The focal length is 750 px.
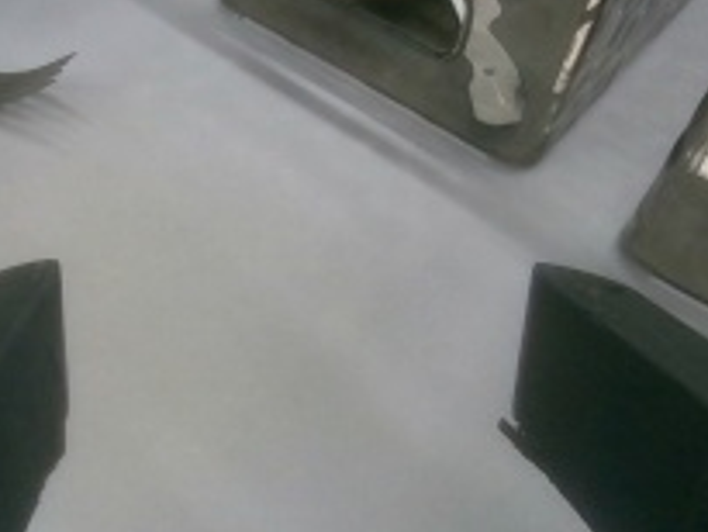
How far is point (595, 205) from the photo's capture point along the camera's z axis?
0.27 metres

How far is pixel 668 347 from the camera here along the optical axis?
85 mm

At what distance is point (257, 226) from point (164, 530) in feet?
0.34

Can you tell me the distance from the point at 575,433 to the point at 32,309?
0.07m

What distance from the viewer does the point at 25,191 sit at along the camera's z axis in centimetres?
25.0

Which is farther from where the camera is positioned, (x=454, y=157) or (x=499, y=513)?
(x=454, y=157)

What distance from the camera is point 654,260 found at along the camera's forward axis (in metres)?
0.25

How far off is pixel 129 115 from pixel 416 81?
0.346 ft

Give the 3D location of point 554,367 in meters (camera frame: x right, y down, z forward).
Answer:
(0.024, 0.013, 0.098)

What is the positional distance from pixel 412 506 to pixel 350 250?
8.3 cm

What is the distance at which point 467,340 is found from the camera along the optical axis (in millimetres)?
234

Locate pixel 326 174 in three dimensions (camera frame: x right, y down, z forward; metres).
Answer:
(-0.011, -0.032, 0.265)

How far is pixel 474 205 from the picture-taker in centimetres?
26.3

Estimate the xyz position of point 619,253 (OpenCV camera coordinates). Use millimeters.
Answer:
(83, -4, 257)

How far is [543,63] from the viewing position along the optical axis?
0.23m

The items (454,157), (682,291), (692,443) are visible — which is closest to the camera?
(692,443)

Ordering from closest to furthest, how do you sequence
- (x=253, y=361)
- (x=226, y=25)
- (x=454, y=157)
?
(x=253, y=361) → (x=454, y=157) → (x=226, y=25)

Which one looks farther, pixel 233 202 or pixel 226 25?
pixel 226 25

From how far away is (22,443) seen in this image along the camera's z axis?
7.7 cm

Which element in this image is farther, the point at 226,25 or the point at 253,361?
the point at 226,25

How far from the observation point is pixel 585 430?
3.65 inches

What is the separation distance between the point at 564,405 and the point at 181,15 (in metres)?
0.26

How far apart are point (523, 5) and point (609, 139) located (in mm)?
79
